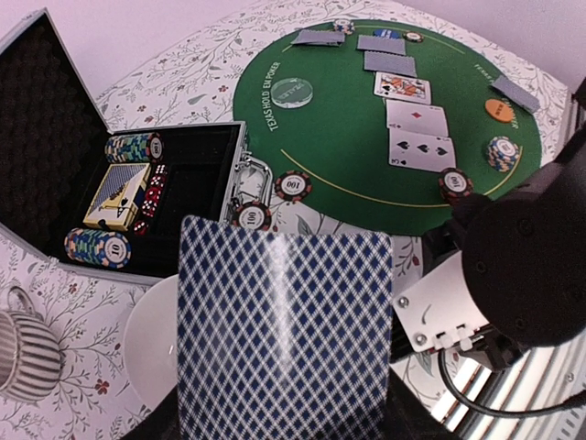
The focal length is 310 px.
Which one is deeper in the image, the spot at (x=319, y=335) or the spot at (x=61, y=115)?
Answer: The spot at (x=61, y=115).
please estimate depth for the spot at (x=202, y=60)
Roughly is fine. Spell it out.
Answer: Fifty-one centimetres.
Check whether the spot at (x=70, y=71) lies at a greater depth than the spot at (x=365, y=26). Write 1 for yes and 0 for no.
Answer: 0
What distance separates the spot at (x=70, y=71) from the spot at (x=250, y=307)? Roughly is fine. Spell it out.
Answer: Thirty-eight centimetres.
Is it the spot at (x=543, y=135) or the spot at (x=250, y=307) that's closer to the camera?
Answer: The spot at (x=250, y=307).
